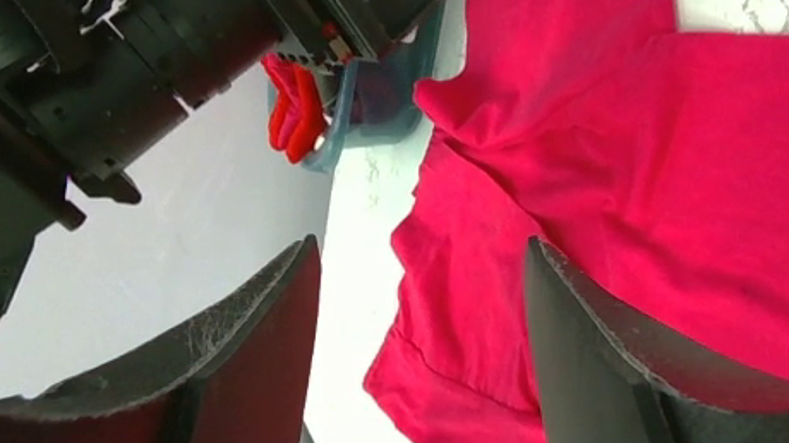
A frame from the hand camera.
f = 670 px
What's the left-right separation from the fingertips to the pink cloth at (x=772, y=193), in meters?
With respect to the gripper tips, the lateral displacement of the pink cloth at (x=772, y=193) is 0.143 m to the right.
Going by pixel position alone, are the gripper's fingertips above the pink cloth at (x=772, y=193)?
No.
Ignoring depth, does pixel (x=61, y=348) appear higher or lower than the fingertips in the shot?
Pixel (x=61, y=348) is lower in the shot.
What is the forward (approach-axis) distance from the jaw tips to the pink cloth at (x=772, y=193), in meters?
The forward distance from the fingertips along the tool axis to the pink cloth at (x=772, y=193) is 0.086 m.
